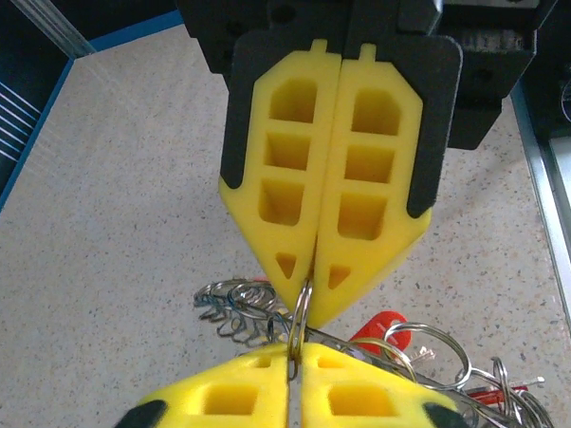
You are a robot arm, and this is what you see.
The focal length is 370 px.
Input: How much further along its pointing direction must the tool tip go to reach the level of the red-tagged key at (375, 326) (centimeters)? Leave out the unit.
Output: 15.4
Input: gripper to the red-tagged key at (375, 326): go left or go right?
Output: right
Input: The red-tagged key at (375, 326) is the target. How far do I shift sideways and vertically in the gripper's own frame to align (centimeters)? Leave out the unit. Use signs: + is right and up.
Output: (6.3, -12.6)
